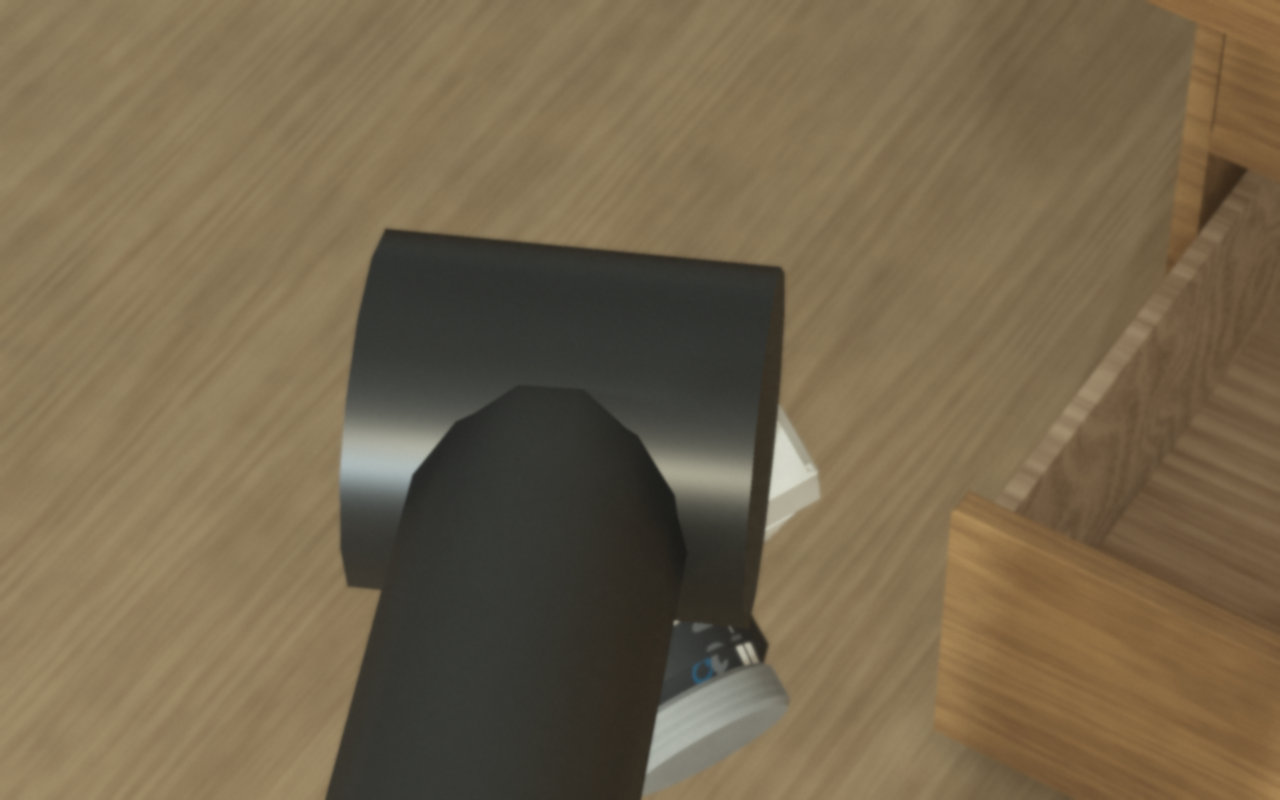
### When you look at this photo, can you tell me which of the two, the spot at <377, 780> or the spot at <127, 440>, is positioned farther away from the camera that took it? Answer in a sentence.
The spot at <127, 440> is further away.

### How far away does the spot at <719, 279> sit from the point where this was shot? Tell me briefly.
1.15 m or so.

### How far away from the viewer does the spot at <530, 741> sit? Tell me briefly.
1.02 m.

### How far from the camera would you say the spot at <1167, 549> is? Answer in a sentence.
The spot at <1167, 549> sits about 1.73 m away.

### Determine the distance from the spot at <1259, 186> to the spot at <127, 440>. Tell me briefly.
Around 0.45 m, point to point.

### distance the spot at <719, 279> and the spot at <530, 741>
Tell me briefly.
Looks like 0.17 m.

### Estimate how far from the lens the spot at <1259, 186> is. Answer in a sentence.
It's 1.72 m away.

### Tell me the distance from the camera to the spot at <859, 186>. Tell me briefly.
Somewhere near 1.87 m.

